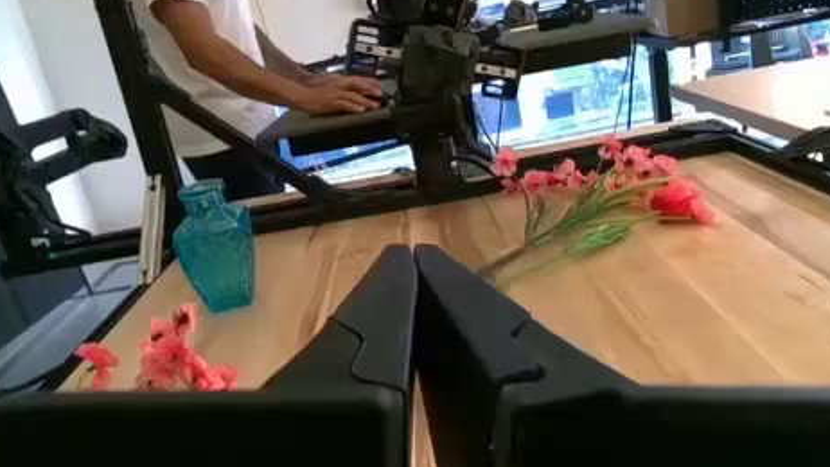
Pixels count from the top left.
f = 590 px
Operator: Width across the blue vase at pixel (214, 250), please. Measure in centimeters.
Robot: ~8 cm
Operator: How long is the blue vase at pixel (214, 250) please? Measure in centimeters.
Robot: ~13 cm
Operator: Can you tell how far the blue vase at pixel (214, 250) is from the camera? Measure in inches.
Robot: ~22 in
